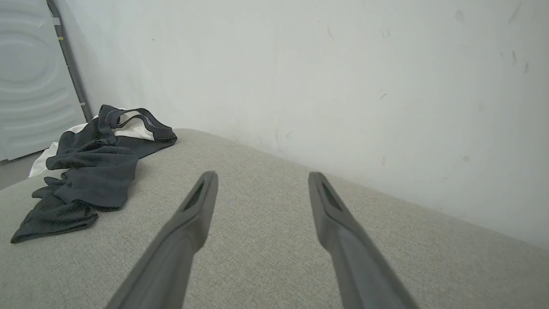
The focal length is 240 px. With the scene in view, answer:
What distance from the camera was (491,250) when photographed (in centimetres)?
28.6

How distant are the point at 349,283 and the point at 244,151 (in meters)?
0.45

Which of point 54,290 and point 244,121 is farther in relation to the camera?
point 244,121

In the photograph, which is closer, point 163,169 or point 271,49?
point 163,169

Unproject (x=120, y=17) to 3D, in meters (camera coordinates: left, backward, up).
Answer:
(0.586, -0.852, 0.521)

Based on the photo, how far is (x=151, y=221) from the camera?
28.9 cm

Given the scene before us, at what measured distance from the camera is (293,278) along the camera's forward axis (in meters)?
0.23

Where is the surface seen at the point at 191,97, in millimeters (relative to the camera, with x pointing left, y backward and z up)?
(280, -786, 190)

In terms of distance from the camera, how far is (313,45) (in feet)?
1.57

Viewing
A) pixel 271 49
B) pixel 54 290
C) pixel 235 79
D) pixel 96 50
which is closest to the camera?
pixel 54 290

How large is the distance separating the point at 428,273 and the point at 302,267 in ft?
0.41

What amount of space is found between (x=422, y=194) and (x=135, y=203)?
0.50 m

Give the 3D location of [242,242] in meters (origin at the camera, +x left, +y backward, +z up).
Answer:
(0.037, -0.265, -0.098)

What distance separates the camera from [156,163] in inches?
16.67

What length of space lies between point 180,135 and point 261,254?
0.41 metres

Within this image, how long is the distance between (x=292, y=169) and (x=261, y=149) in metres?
0.25

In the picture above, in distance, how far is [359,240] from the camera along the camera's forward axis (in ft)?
0.24

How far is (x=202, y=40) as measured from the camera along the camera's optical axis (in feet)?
2.14

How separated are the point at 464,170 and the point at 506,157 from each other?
5.9cm

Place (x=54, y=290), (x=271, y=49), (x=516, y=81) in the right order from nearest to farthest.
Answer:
(x=54, y=290) < (x=516, y=81) < (x=271, y=49)

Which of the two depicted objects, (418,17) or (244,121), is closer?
(418,17)

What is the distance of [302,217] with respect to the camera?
308 mm

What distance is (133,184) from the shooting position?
1.186 feet
